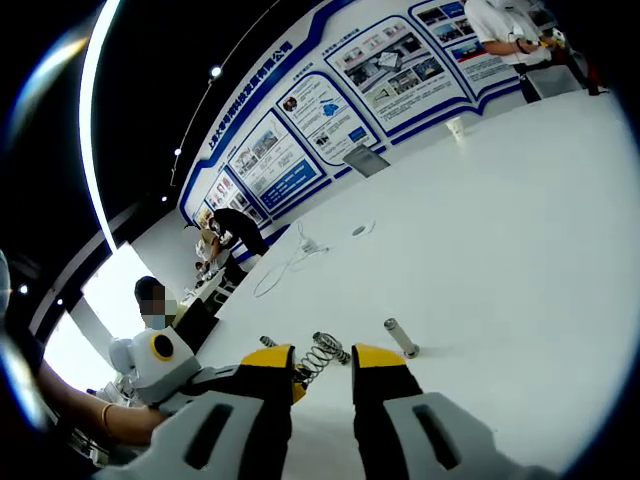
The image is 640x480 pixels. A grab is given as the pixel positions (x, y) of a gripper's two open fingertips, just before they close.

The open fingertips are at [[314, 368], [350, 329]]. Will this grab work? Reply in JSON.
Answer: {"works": true}

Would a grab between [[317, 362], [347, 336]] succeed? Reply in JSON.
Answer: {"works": true}

